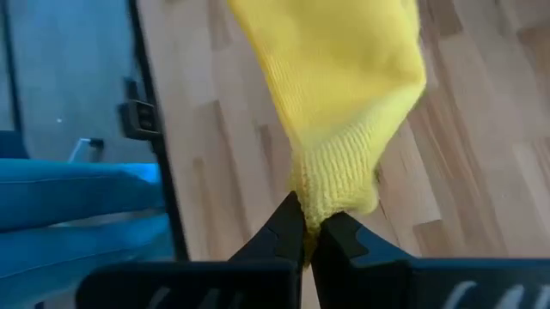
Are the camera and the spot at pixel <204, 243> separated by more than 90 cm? no
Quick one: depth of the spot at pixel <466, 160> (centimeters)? 30.4 cm
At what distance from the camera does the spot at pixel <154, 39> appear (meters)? 0.421 m
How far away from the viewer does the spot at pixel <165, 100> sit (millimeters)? 406 mm
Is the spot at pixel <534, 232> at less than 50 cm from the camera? yes
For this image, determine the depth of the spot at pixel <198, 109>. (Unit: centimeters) 39.1 cm
